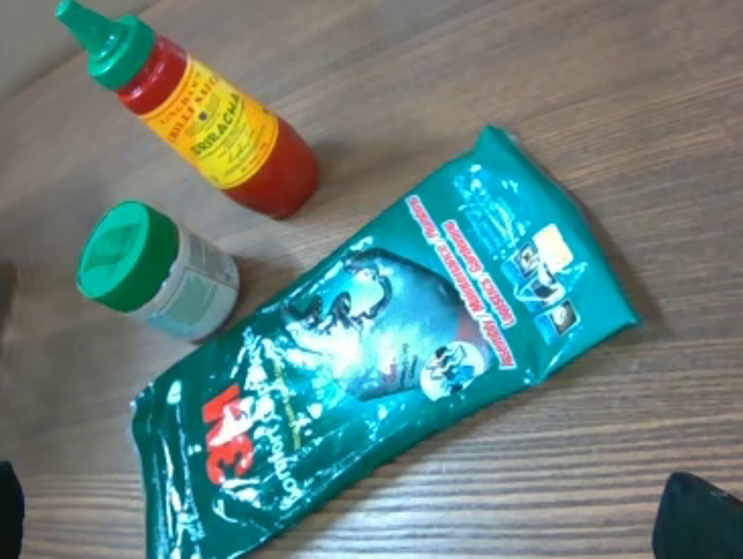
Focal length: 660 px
If the bottle @ (238, 143) is handed over to where the green pouch sits, which way does it travel in the image, right or left?
right
Sweeping your gaze down the frame from its upper edge, which would you notice first, the green pouch or the bottle @ (238, 143)?
the bottle
Seen from the camera, would moving leftward make the gripper's sideways miss of the green pouch worse?
yes
Reading the picture upward from its lower edge, which comes last, the green lid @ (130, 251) or the bottle @ (238, 143)?
the bottle
If arms enter from the left and right edges of the photo and the nearer arm always does the grasp, should the left arm take the green lid?
yes
